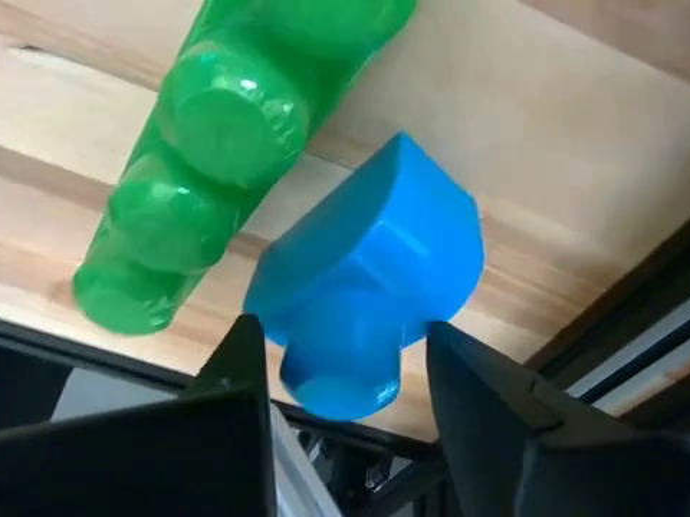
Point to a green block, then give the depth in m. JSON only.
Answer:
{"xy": [224, 137], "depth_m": 0.082}

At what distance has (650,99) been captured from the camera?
0.11 meters

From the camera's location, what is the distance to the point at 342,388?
9.4 centimetres

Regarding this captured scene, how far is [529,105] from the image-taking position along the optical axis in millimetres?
110

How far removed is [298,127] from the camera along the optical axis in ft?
0.27

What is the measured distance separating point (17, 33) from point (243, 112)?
0.253 ft

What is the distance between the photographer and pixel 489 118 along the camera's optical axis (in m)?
0.11

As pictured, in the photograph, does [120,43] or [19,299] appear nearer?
[120,43]

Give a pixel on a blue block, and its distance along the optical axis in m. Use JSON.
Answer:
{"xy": [368, 273], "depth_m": 0.097}

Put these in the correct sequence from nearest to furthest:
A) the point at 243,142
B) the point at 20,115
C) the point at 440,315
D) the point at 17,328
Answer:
the point at 243,142 < the point at 440,315 < the point at 20,115 < the point at 17,328

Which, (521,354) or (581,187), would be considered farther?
(521,354)

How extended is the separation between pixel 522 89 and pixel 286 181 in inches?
2.56

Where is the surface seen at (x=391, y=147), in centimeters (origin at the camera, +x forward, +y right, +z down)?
(11.1, 1.1, -2.6)

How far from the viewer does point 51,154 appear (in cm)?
13.7

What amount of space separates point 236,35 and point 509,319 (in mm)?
128

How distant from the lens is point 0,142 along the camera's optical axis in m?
0.14

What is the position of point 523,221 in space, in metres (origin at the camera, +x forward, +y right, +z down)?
(0.134, 0.051, -0.011)

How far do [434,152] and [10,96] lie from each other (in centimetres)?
11.4

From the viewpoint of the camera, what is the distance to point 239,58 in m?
0.08
